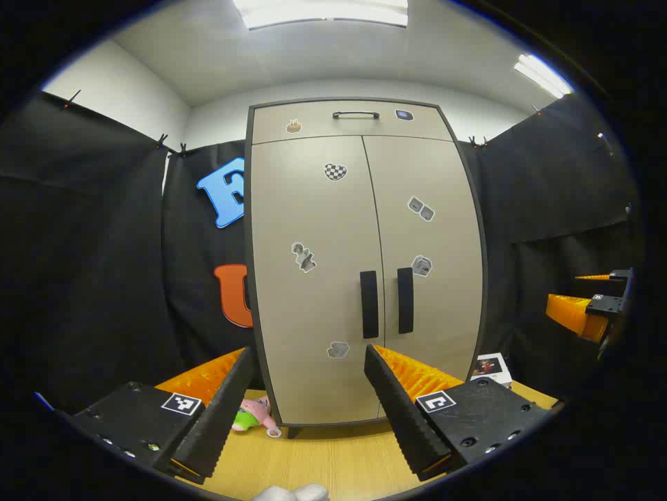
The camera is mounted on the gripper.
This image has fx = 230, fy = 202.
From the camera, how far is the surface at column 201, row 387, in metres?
0.075 metres.
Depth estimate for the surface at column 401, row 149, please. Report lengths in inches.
17.5 inches.
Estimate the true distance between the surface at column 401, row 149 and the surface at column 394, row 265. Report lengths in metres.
0.296 metres.
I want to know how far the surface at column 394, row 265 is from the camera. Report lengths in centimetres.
42.4 centimetres.
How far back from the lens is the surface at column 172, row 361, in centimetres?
63.6 centimetres.
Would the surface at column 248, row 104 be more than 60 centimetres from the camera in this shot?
Yes.
